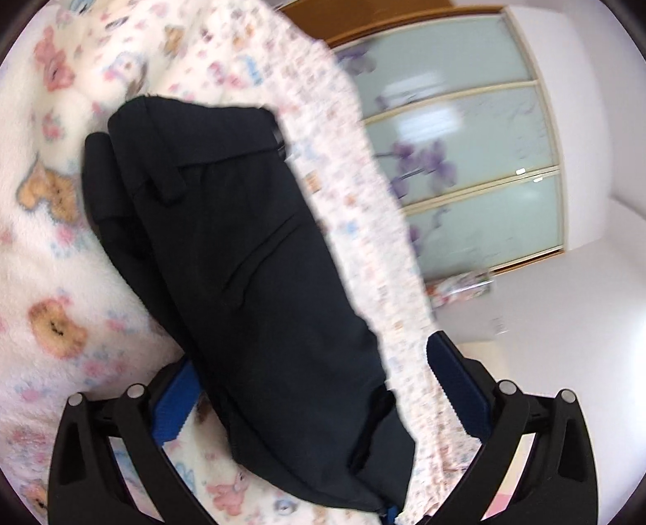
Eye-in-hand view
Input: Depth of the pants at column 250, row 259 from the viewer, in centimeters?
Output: about 15.2 cm
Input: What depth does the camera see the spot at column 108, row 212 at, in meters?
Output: about 0.081 m
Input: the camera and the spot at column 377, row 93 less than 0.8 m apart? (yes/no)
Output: no
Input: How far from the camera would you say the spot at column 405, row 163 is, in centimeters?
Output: about 199.3 cm
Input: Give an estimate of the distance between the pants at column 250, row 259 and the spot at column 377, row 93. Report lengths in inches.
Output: about 86.7 in
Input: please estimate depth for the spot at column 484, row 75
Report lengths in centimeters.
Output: about 138.8 cm
